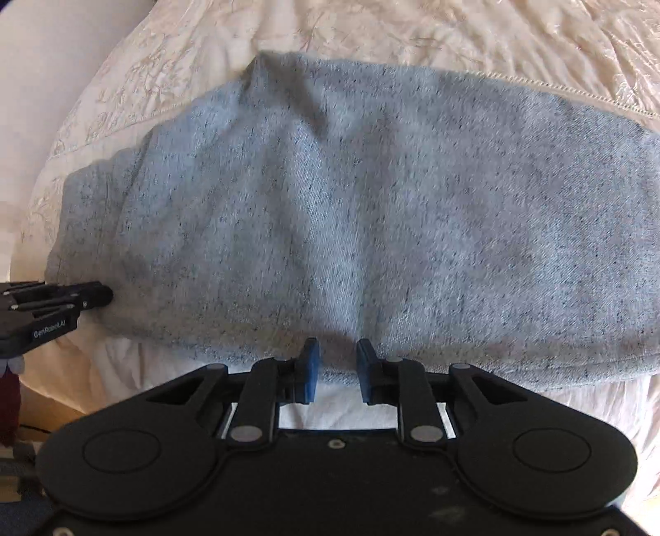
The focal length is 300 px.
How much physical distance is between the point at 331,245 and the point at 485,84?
0.159 meters

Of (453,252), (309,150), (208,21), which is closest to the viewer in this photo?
(453,252)

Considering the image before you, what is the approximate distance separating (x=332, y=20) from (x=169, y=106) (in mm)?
187

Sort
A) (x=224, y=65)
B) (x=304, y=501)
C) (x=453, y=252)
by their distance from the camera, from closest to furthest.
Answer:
(x=304, y=501) → (x=453, y=252) → (x=224, y=65)

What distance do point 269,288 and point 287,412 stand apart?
0.245ft

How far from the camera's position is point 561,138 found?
0.150 m

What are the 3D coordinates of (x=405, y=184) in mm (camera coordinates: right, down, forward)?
(40, -49, 173)

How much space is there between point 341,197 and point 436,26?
7.07 inches

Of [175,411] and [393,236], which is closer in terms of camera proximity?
[175,411]

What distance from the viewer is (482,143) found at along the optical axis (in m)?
0.164

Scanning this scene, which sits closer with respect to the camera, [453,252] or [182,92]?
[453,252]

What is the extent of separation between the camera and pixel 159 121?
25.5 cm

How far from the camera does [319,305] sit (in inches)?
6.81

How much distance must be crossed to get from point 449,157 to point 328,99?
0.091 m

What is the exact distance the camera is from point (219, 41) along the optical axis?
0.258m

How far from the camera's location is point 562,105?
0.152m

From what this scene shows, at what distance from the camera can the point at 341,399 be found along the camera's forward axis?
5.92 inches

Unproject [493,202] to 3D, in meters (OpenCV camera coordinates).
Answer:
(0.090, -0.038, 0.159)

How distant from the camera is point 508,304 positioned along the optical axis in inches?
5.84

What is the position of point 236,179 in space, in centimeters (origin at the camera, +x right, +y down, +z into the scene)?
(-7.2, -6.3, 20.2)

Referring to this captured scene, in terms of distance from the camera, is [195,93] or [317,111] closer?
[317,111]

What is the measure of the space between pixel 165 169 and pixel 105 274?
115mm

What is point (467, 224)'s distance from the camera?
161mm
